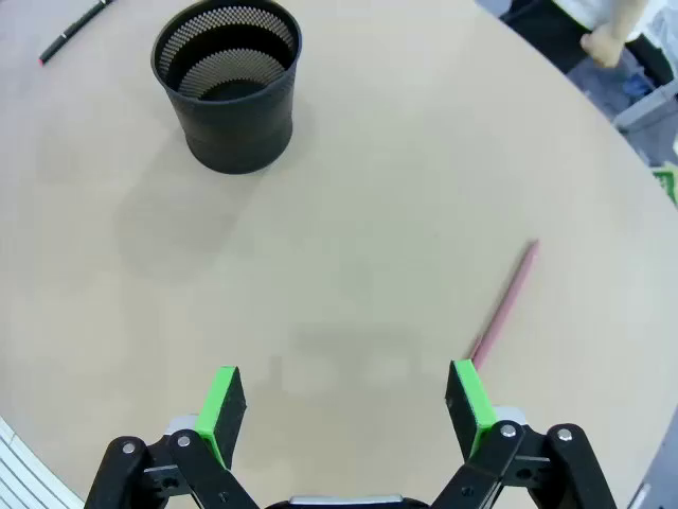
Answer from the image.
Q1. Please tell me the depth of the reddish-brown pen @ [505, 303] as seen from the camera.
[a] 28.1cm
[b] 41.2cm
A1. a

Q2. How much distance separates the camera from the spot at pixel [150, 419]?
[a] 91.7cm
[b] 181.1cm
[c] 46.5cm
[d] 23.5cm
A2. d

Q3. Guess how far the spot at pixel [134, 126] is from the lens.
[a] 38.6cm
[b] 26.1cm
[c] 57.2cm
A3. b

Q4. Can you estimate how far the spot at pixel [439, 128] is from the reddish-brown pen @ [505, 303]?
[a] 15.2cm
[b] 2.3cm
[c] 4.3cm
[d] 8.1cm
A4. a

